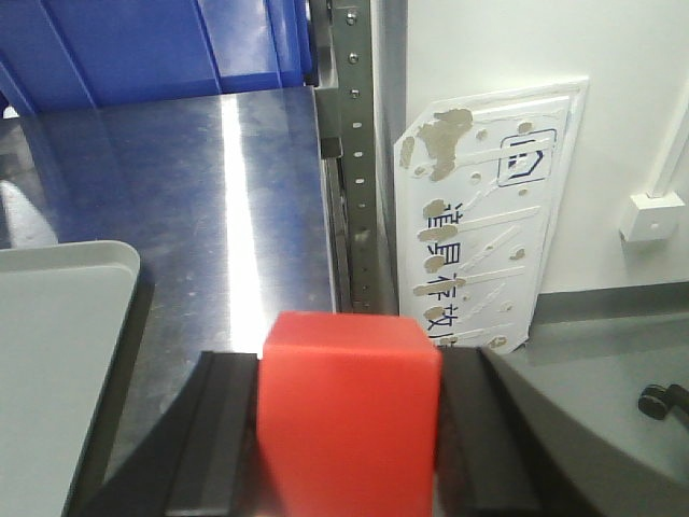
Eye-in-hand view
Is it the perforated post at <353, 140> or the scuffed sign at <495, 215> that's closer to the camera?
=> perforated post
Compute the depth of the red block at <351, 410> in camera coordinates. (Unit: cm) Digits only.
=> 9.4
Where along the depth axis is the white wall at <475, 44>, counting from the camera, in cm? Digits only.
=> 77.4
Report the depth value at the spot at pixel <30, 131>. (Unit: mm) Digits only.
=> 536
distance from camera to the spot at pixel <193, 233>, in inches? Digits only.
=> 15.8
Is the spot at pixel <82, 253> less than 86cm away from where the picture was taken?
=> yes
